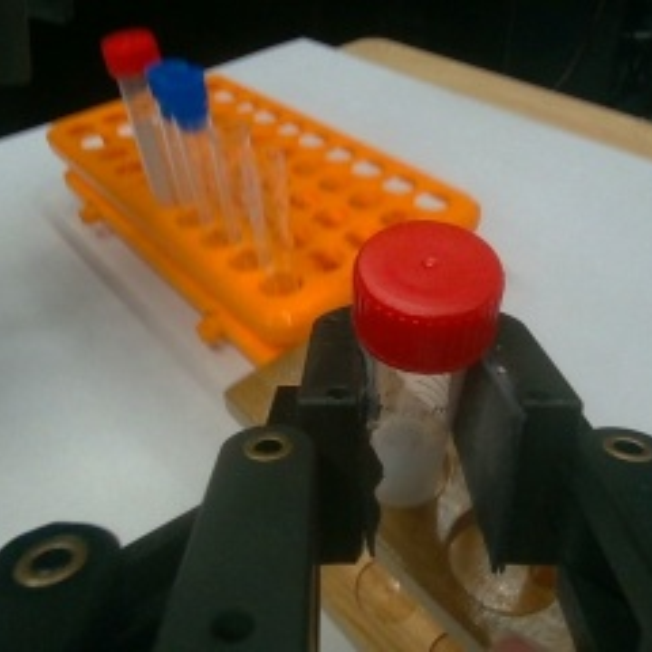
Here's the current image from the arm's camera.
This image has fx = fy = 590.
Viewed in portrait after an anticlockwise quarter-turn, does the blue cap seen at (177, 85) lie toward the bottom or top? Bottom
If the blue cap seen at (177, 85) were slid sideways to the farther side edge of the photo, which edge would it reach, right or left? Right
In a depth image where larger numbers mean farther from the camera, which would have the larger value, the blue cap seen at (177, 85) or the red cap seen at (430, 273)? The blue cap
